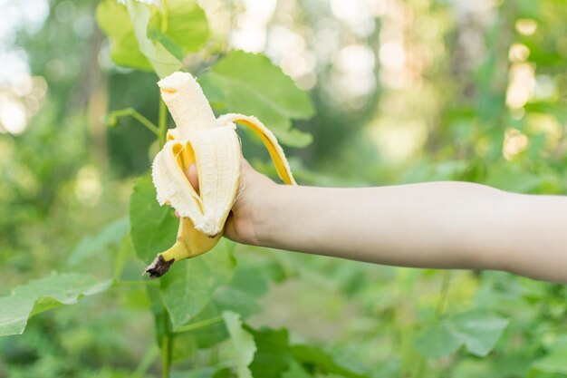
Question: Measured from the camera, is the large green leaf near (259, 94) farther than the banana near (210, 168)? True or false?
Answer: True.

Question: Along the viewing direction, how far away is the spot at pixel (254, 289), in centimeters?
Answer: 115.0cm.

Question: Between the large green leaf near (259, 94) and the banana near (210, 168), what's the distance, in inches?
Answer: 10.1in.

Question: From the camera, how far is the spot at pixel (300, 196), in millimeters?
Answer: 781mm.

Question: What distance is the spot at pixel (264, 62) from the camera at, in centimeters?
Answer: 99.7cm.

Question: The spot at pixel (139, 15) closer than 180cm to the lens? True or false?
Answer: True.

